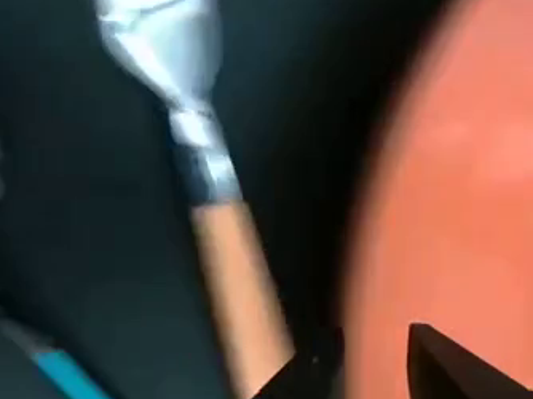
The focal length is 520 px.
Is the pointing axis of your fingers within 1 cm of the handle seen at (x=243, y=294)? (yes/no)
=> No
